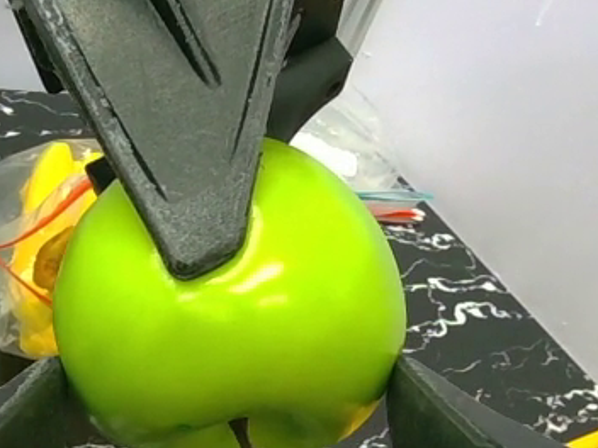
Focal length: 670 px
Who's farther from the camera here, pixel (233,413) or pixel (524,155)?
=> Pixel (524,155).
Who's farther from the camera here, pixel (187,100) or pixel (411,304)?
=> Pixel (411,304).
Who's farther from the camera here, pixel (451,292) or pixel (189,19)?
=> Pixel (451,292).
